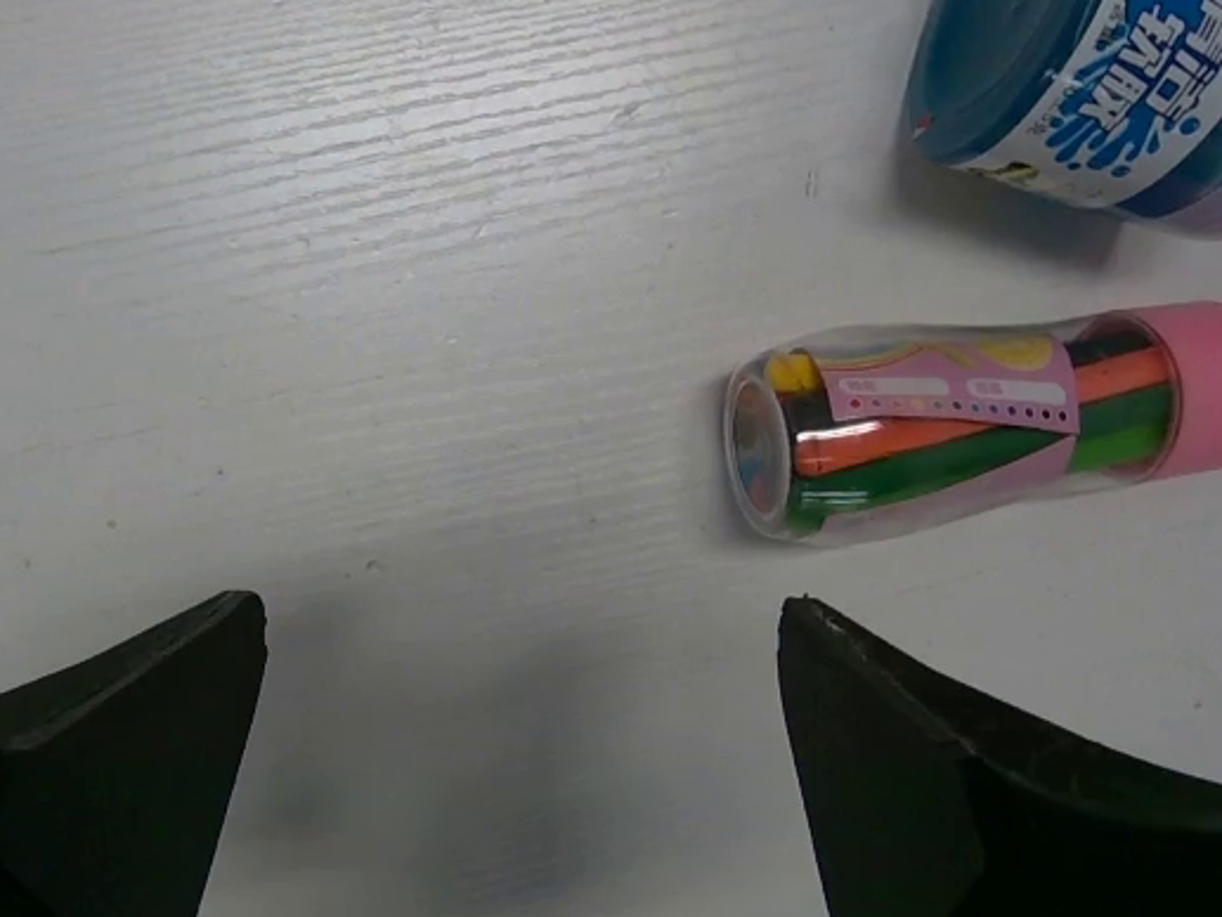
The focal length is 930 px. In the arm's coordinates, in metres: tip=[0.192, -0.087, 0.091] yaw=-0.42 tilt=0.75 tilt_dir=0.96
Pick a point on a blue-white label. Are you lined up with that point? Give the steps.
Blue-white label: at (1178, 36)
Going straight down, the gripper lands at: (473, 530)
Offset right in the picture ≈ 0.125 m
Offset up in the picture ≈ 0.100 m
Picture right, in the arm's axes = (cos(yaw), sin(yaw)) = (cos(-0.42), sin(-0.42)) = (0.913, -0.408)
Picture up, in the arm's axes = (-sin(yaw), cos(yaw)) = (0.408, 0.913)
Move = offset right * picture right + offset up * picture up = 0.125 * (0.913, -0.408) + 0.100 * (0.408, 0.913) = (0.155, 0.040) m
New position = tip + move = (0.192, -0.087) + (0.155, 0.040) = (0.347, -0.047) m
Distance to move = sqrt(0.155^2 + 0.040^2) = 0.160 m
Lined up (within 0.02 m)? 0.160 >= 0.02, so no
